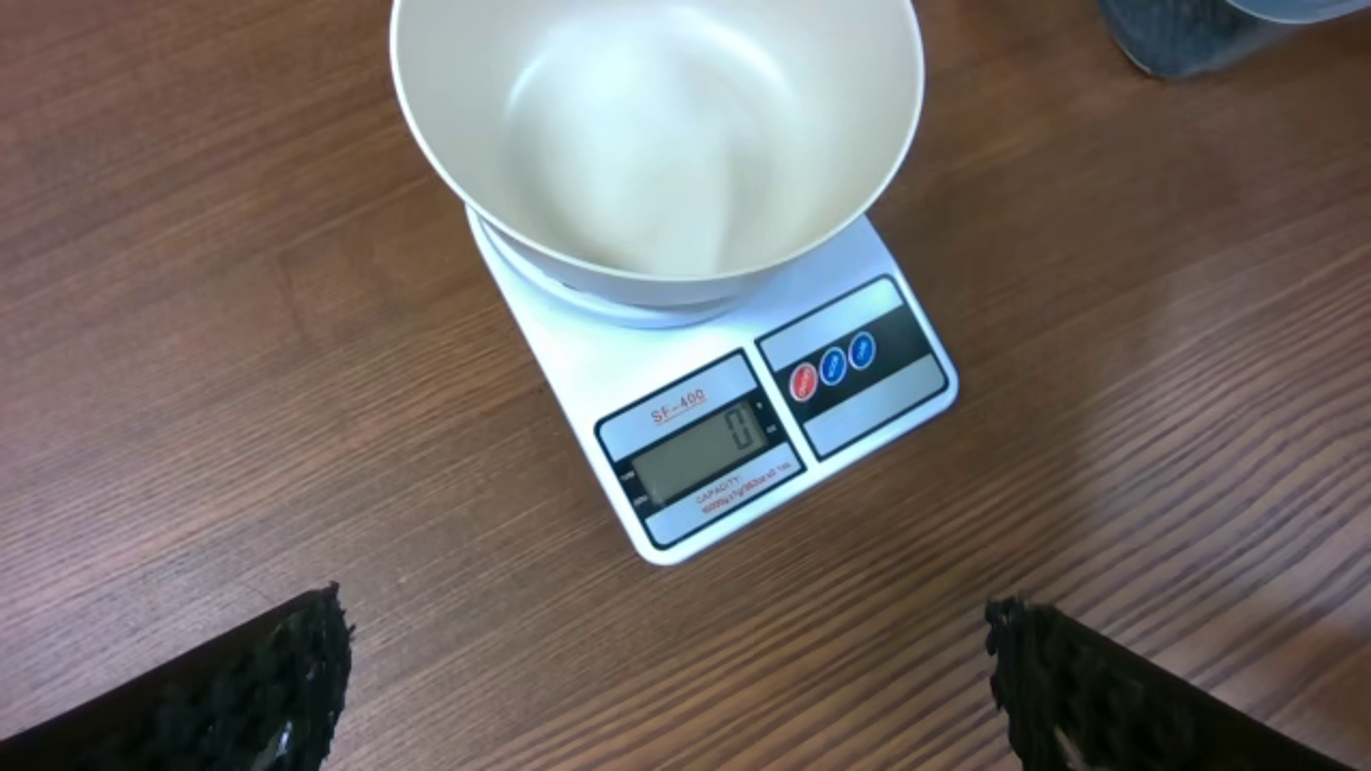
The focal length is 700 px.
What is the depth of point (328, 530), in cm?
26.9
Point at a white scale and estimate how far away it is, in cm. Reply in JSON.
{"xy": [725, 407], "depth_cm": 27.4}
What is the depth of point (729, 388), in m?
0.275
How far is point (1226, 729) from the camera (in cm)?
6.2
